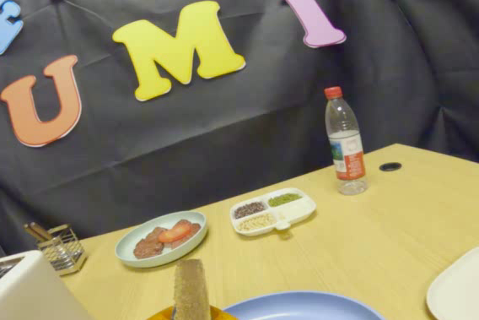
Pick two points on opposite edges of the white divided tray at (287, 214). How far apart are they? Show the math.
Physical size ≈ 17.4 cm
Edge pixels: (231, 225), (312, 199)
Size in pixels = √((312 - 231)² + (225 - 199)²) = 85 px
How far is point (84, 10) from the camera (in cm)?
69.5
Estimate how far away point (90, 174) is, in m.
0.815
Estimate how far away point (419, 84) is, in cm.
70.2
